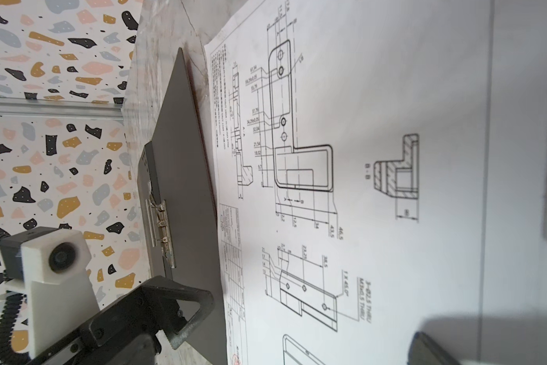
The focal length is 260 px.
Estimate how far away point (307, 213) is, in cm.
13.6
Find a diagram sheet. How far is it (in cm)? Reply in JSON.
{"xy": [348, 59], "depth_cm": 10.5}
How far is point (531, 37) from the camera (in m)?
0.062
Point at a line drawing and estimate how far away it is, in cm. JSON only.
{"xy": [395, 173], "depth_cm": 9.4}
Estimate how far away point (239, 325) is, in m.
0.225
